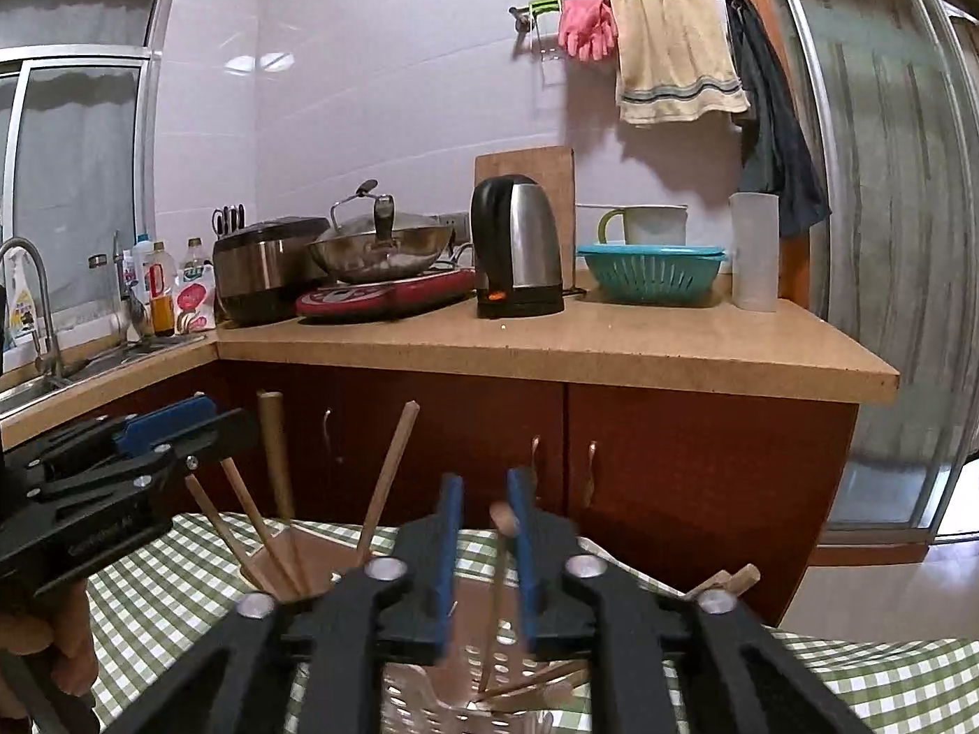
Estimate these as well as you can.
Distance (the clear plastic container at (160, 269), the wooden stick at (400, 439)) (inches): 46
